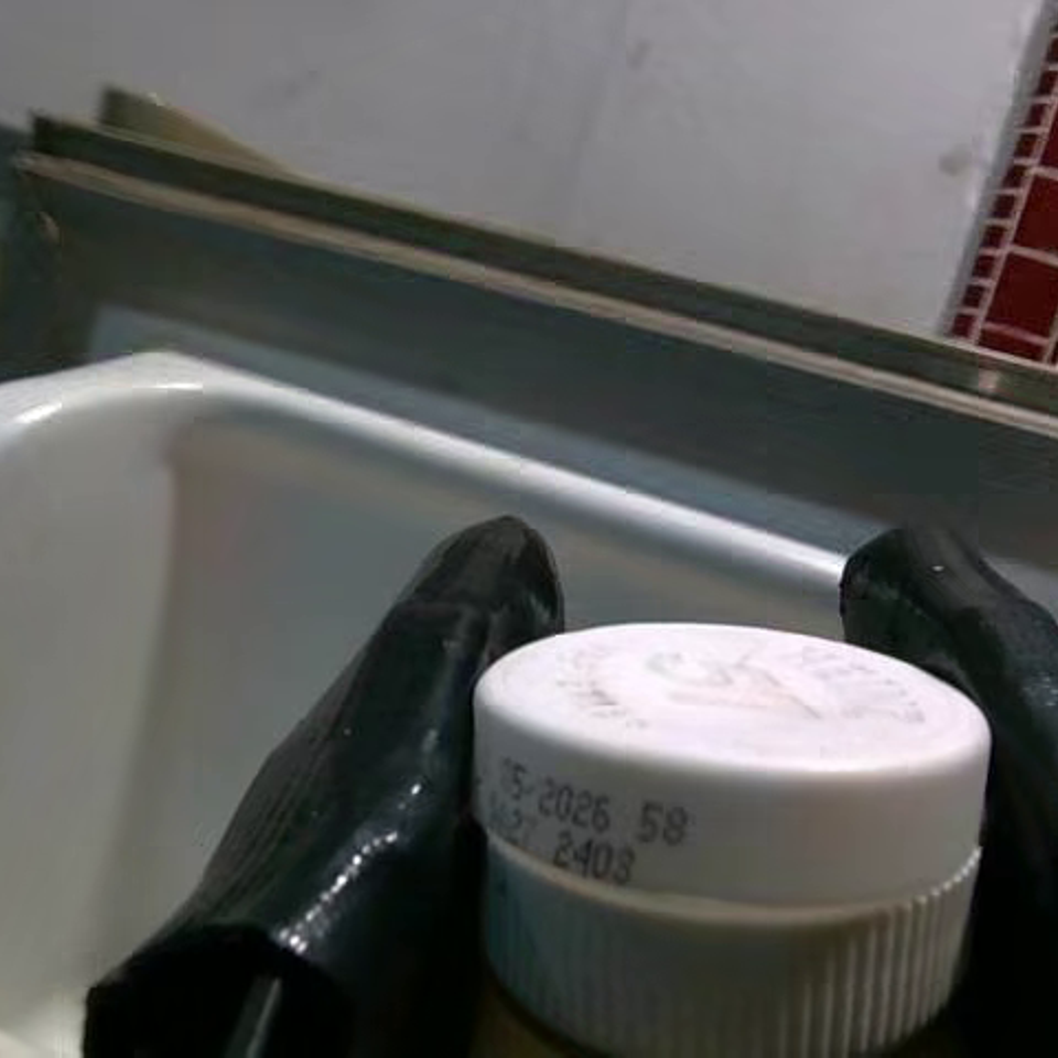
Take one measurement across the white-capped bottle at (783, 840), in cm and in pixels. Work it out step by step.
True size ≈ 3.2 cm
Endpoints: (486, 840), (979, 840)
Size in the image = 979 - 486 = 493 px
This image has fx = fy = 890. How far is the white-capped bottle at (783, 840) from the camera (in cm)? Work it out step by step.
Distance = focal length * true size / size in the image = 890 * 3.2 / 493 = 5.8 cm
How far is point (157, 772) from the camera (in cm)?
19.1
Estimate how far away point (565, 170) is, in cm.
60.9
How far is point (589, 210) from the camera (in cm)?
61.2
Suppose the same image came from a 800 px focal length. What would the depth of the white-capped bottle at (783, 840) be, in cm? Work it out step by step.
Distance = focal length * true size / size in the image = 800 * 3.2 / 493 = 5.2 cm
